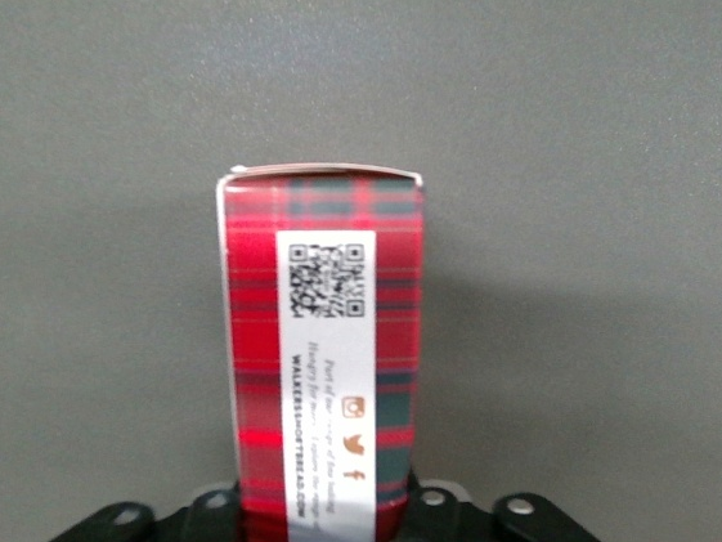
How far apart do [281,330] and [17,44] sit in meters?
0.17

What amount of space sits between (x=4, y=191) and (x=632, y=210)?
0.25 m

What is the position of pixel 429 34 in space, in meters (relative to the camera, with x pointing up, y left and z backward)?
(0.087, -0.025, -0.187)

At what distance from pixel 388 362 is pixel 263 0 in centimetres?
14.7

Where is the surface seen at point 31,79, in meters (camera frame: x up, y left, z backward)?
(0.071, 0.122, -0.187)

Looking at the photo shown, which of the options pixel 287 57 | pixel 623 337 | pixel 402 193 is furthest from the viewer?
pixel 623 337

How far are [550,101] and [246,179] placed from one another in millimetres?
141

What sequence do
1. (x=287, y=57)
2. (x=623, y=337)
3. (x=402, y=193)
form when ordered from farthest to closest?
(x=623, y=337) → (x=287, y=57) → (x=402, y=193)

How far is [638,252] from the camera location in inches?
7.97

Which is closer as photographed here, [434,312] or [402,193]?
[402,193]

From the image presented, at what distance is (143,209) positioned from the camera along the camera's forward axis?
196mm

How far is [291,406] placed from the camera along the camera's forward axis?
0.351ft

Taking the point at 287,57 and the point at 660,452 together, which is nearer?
the point at 287,57

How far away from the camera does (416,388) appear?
21.1 centimetres

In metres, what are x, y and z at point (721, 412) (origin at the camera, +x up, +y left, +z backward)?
(-0.062, -0.159, -0.215)

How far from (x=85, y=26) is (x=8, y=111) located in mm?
43

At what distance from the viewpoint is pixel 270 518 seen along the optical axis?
0.11 metres

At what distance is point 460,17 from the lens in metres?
0.19

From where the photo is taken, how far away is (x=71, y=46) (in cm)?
18.6

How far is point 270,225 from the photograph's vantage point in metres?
0.10

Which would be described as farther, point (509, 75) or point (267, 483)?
point (509, 75)

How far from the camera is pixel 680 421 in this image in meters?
0.22
